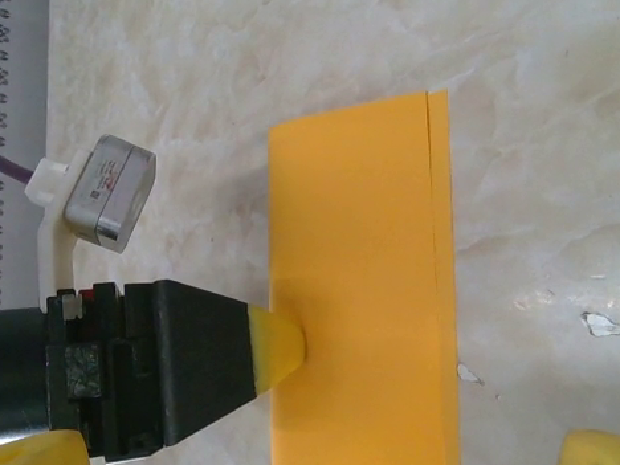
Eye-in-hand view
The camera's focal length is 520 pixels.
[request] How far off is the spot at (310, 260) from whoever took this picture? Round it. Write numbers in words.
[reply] ten inches
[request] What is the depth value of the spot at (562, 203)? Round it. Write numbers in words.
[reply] seven inches
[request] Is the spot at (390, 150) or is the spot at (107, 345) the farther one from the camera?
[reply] the spot at (390, 150)
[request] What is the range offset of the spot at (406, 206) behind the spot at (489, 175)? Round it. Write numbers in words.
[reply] one inch
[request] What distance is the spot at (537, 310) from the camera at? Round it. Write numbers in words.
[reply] seven inches
